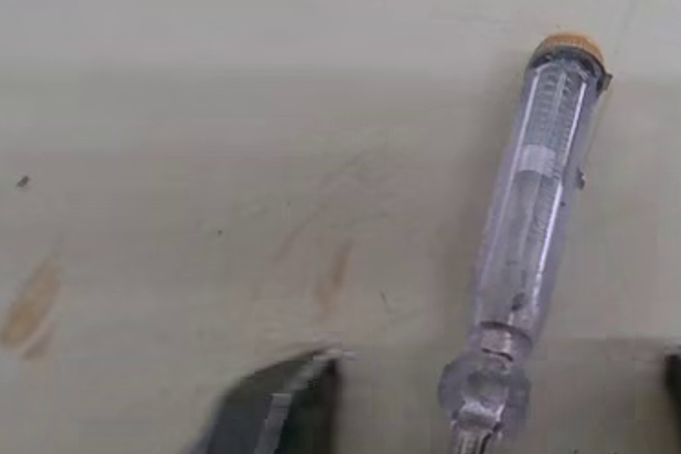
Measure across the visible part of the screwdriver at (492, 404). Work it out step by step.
Physical size ≈ 1.2 cm
Opposite edges: (439, 391), (526, 413)
Size in pixels = √((526 - 439)² + (413 - 391)²) = 90 px
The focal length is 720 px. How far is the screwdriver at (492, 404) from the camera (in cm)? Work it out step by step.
Distance = focal length · physical size / size in pixels = 720 · 1.2 / 90 = 9.6 cm
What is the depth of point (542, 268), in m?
0.105
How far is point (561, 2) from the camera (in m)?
0.135
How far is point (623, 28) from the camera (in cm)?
13.2
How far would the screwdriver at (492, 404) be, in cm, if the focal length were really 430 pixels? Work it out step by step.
Distance = focal length · physical size / size in pixels = 430 · 1.2 / 90 = 5.7 cm
